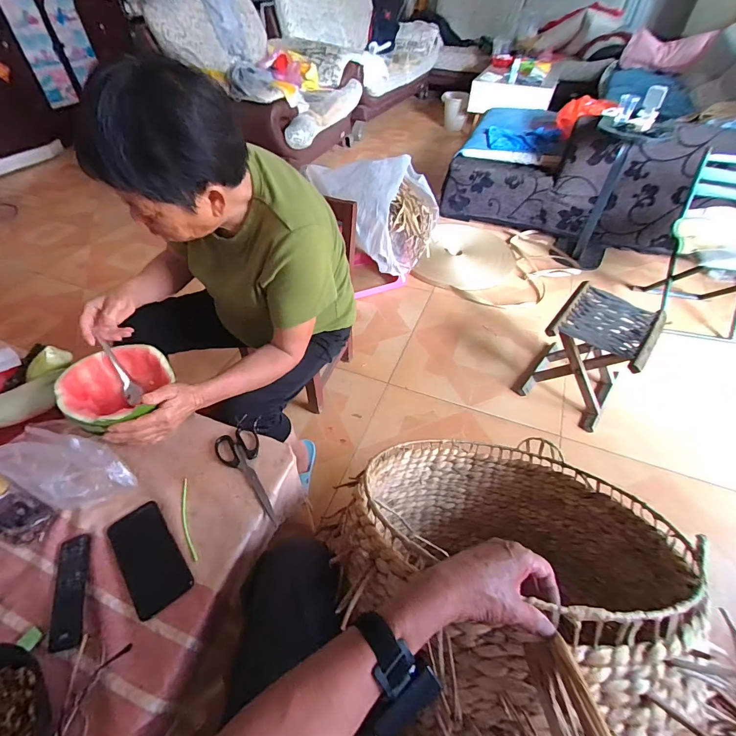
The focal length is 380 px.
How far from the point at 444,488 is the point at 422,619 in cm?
58.2

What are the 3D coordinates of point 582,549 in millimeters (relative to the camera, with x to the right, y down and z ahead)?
(441, 375, 783)

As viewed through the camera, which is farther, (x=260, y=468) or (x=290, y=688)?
(x=260, y=468)

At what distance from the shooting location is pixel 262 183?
0.65 meters

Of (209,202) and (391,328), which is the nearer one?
(209,202)

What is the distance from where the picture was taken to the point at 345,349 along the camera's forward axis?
1387mm

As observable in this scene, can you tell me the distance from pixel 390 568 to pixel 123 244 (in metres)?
2.10

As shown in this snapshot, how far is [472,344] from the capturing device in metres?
1.55

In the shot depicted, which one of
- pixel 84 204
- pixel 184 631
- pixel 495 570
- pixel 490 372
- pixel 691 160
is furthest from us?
pixel 84 204

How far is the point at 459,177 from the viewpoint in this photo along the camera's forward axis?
2063 mm

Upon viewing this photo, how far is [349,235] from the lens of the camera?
1.11 meters

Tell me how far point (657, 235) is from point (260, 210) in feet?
6.31

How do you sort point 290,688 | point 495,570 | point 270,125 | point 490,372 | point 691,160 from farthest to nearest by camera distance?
1. point 270,125
2. point 691,160
3. point 490,372
4. point 495,570
5. point 290,688

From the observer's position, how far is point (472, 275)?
1.88m

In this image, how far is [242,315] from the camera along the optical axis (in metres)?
0.85

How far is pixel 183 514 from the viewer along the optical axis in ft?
2.03

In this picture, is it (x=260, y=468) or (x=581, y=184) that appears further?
(x=581, y=184)

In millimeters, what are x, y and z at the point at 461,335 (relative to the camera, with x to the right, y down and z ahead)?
(386, -132, 1564)

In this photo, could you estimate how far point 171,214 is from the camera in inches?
21.61

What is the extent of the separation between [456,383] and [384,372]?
27.9 centimetres

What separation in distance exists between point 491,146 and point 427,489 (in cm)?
190.7

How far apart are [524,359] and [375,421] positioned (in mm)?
638

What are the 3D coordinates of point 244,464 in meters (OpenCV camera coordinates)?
(-0.220, 0.171, 0.676)
